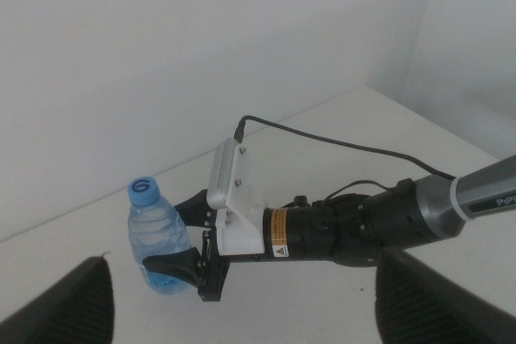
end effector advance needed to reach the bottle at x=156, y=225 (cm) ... 30
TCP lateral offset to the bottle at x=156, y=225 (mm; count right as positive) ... -83
